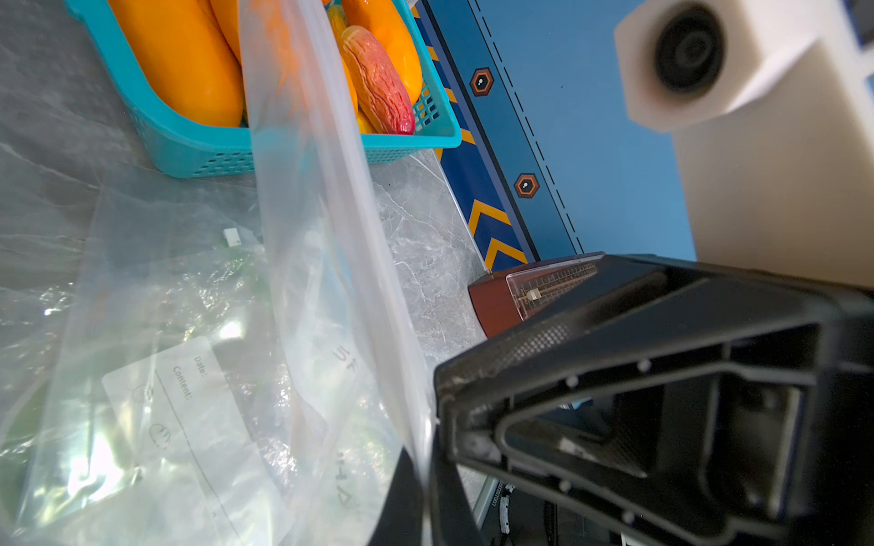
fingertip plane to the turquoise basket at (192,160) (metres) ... 0.15
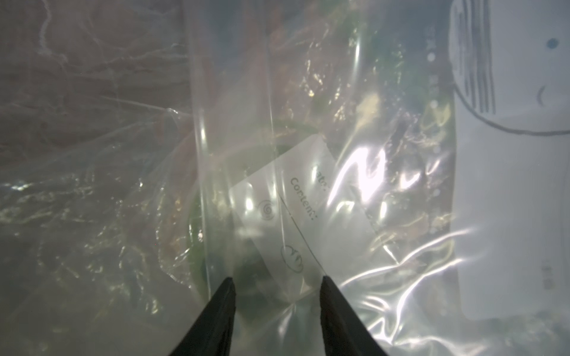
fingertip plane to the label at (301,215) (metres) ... 0.02
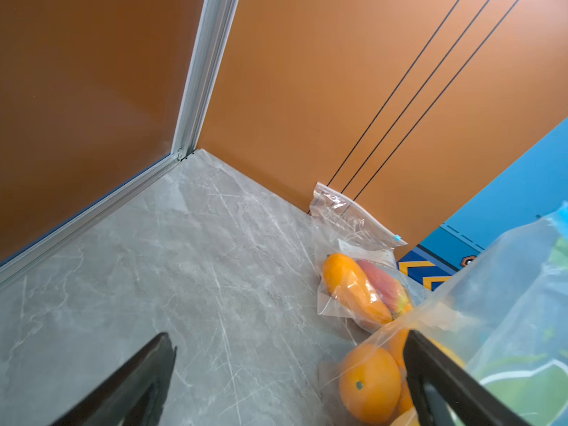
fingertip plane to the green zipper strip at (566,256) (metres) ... 0.06
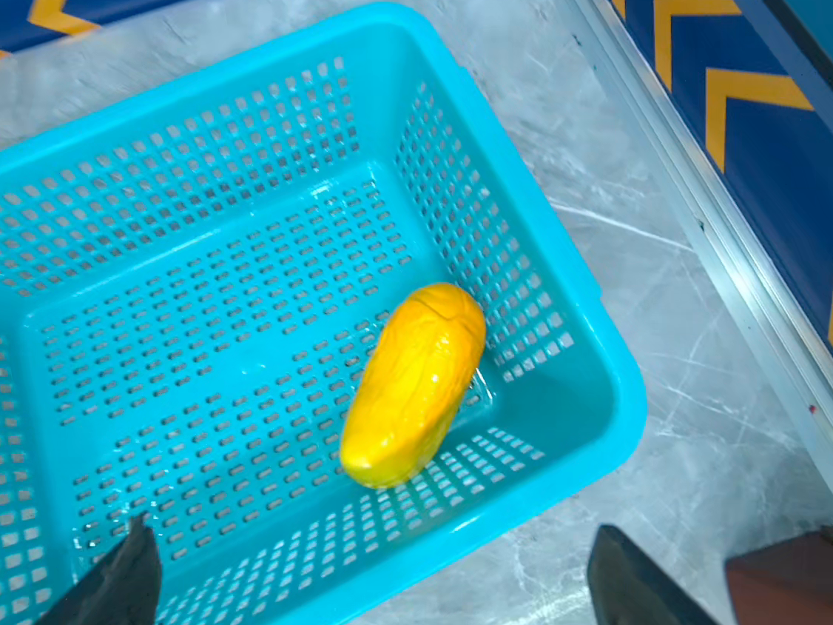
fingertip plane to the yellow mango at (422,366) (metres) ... 0.16
